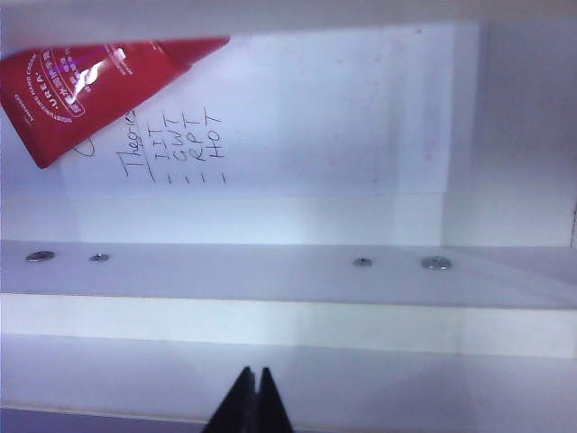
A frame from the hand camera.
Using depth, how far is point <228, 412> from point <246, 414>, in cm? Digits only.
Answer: 0.4
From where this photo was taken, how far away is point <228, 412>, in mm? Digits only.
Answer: 81
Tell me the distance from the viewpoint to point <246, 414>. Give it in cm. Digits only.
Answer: 8.2
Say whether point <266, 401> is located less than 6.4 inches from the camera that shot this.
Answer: yes
